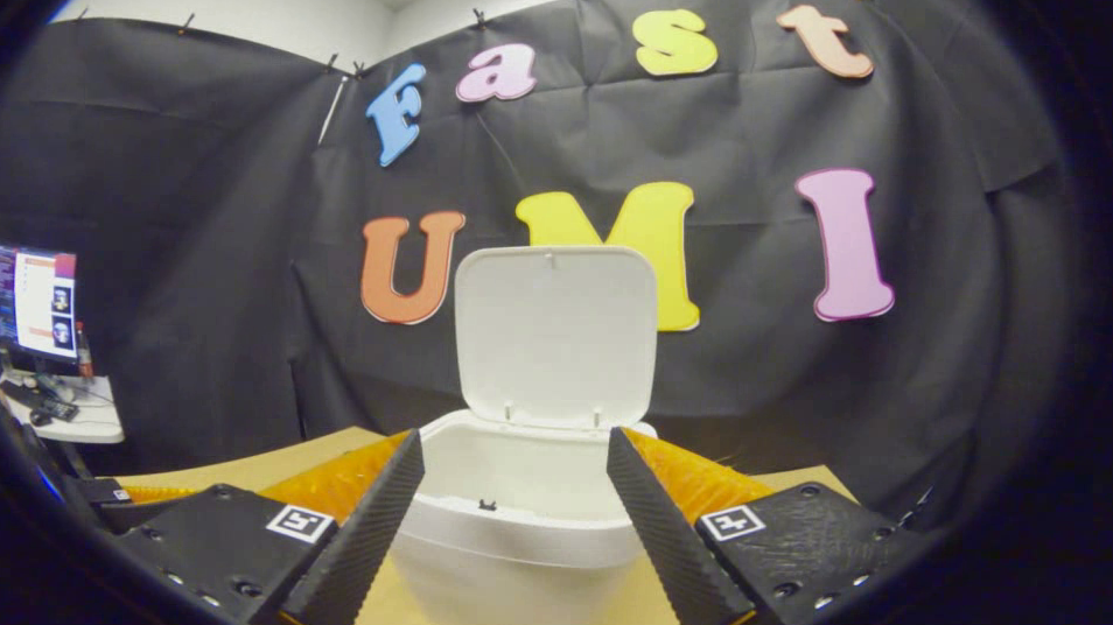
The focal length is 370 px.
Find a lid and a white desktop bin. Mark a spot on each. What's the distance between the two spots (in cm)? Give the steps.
Lid: pixel (553, 302), depth ≈ 33.4 cm
White desktop bin: pixel (543, 392), depth ≈ 33.1 cm
Offset across the image ≈ 9.7 cm
Depth offset = 33.4 - 33.1 = 0.3 cm
Total distance = √(offset across the image² + depth offset²) = √(9.7² + 0.3²) = 9.7 cm
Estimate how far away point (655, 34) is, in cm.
67.8
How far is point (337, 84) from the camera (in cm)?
121.5
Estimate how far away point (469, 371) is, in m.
0.349
